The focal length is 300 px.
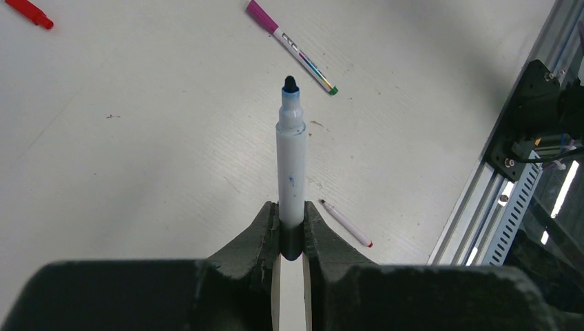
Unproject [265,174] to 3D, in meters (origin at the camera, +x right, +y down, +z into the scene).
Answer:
(-0.034, 0.007, 0.332)

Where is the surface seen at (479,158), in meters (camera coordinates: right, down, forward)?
(0.270, -0.015, 0.435)

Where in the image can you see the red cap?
[29, 12]

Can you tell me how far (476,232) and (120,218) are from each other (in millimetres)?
456

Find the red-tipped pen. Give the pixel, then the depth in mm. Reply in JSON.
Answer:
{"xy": [346, 224], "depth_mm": 358}

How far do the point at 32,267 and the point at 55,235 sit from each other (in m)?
0.03

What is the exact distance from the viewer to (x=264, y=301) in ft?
0.22

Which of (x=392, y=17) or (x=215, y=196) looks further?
(x=392, y=17)

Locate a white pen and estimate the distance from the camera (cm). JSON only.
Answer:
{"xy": [290, 158], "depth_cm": 9.8}

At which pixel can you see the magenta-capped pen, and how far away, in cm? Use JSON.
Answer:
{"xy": [292, 46], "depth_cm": 34.0}

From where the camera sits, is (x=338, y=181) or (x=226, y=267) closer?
(x=226, y=267)

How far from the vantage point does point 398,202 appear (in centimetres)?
38.6

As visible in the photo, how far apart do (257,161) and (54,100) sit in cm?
19.7

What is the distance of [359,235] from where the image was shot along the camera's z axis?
36.2cm

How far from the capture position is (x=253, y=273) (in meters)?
0.06

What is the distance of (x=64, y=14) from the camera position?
0.905 feet

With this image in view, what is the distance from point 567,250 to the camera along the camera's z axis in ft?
1.62

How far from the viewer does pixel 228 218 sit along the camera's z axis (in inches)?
12.51

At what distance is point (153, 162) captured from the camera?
297 mm

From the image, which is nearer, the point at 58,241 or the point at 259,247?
the point at 259,247

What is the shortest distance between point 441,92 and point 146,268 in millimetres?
456
